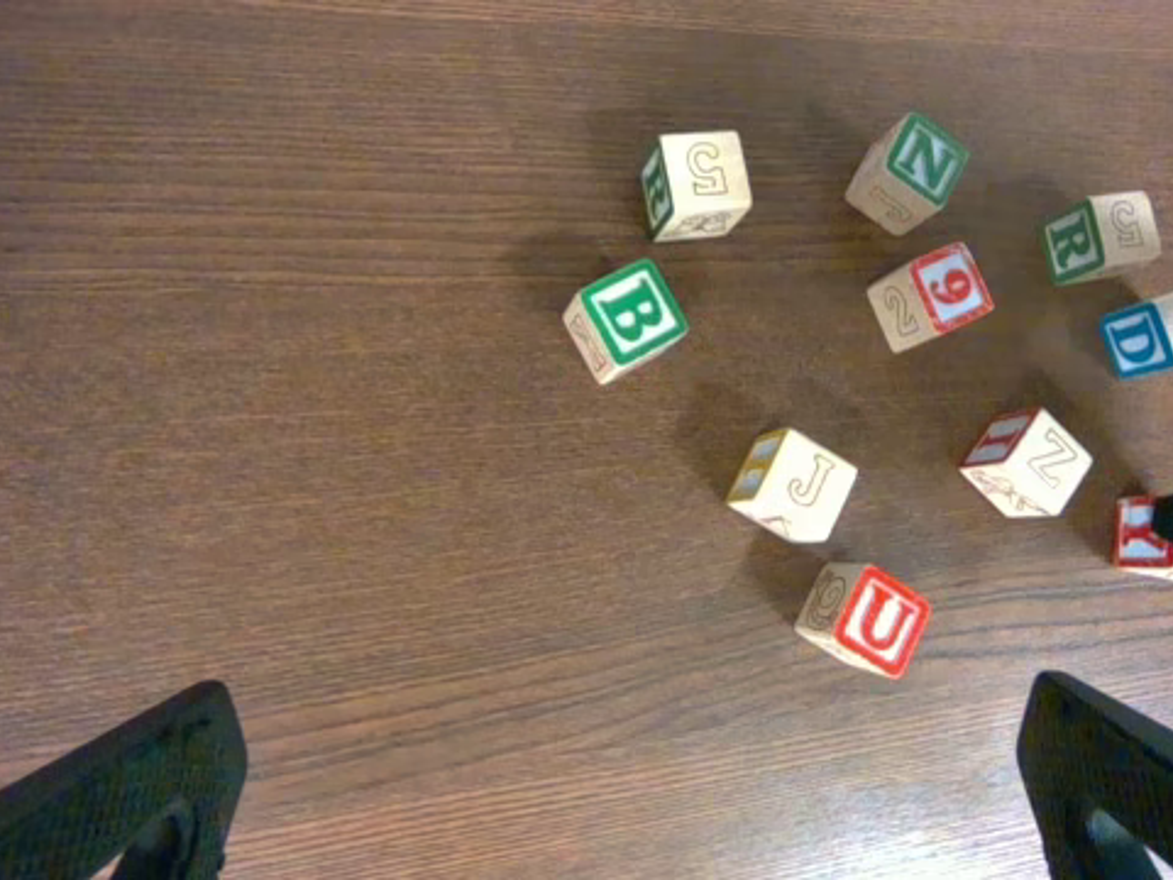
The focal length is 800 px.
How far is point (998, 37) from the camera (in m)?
0.37
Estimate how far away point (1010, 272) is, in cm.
35.1
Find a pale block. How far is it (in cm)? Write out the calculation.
Pixel: (1030, 463)
Edges: (988, 426), (1064, 502)
Apparent size = sqrt((1064 - 988)^2 + (502 - 426)^2) = 107 px
Real size ≈ 4.2 cm
Distance = focal length * real size / apparent size = 800 * 4.2 / 107 = 31.4 cm
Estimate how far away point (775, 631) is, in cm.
30.2
